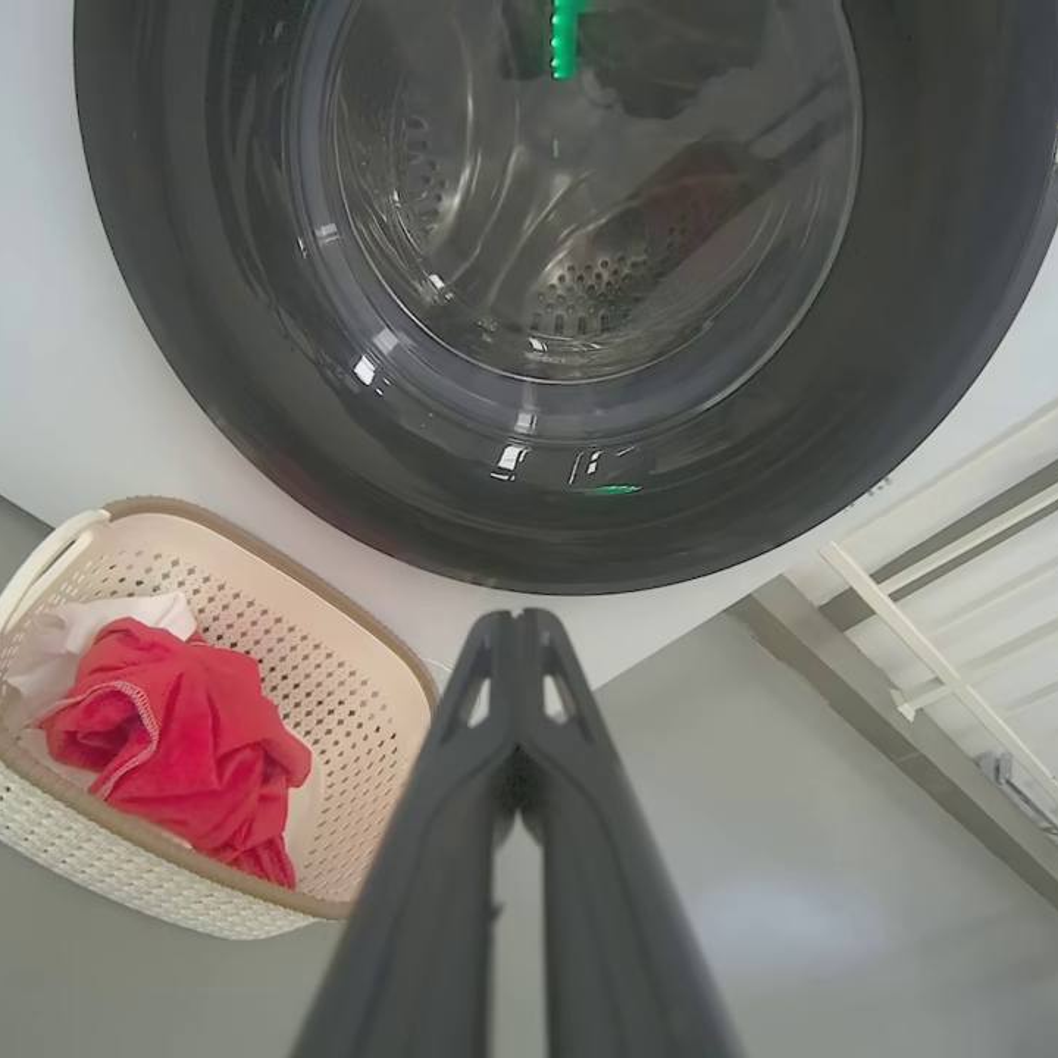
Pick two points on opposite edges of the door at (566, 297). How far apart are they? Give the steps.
Actual size ≈ 47.6 cm
Opposite edges: (132, 297), (1024, 297)
Size in the image = 1024 - 132 = 892 px
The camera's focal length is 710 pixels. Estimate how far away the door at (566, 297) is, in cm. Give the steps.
Distance from the camera = focal length × actual size / size in the image = 710 × 47.6 / 892 = 37.9 cm
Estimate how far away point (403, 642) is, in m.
0.544
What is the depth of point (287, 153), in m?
0.380
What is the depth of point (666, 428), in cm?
42.9
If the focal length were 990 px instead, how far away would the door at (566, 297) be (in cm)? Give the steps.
Distance from the camera = focal length × actual size / size in the image = 990 × 47.6 / 892 = 52.8 cm
